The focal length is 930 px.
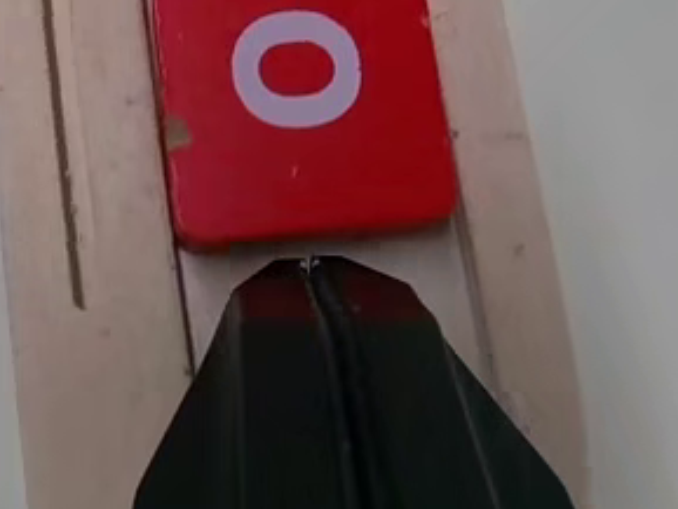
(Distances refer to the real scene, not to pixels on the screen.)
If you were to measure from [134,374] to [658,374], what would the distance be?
6.4cm

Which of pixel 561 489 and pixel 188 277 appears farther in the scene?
pixel 188 277

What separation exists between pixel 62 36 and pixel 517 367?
66mm

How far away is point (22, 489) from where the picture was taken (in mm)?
104

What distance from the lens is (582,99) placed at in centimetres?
12.3

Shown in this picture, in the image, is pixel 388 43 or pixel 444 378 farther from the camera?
pixel 388 43

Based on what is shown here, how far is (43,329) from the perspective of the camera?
0.337ft

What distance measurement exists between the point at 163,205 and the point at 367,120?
0.083 ft

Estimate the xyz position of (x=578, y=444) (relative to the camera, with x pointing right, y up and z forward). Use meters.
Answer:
(0.027, -0.022, 0.113)

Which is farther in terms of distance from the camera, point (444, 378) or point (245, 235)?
point (245, 235)

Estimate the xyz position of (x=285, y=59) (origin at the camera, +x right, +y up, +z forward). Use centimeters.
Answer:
(-0.6, 2.2, 10.5)

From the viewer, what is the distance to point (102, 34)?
0.349ft

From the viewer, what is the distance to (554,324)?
0.375 ft

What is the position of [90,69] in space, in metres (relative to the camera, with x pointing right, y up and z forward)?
(-0.029, 0.022, 0.106)

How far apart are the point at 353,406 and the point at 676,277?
67 millimetres

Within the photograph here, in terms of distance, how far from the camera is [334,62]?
10.6 centimetres

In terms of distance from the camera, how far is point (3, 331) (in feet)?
0.34

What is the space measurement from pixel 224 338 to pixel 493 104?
2.04 inches

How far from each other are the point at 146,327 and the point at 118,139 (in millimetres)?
22

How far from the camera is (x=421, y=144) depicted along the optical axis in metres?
0.11

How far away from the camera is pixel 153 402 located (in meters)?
0.10
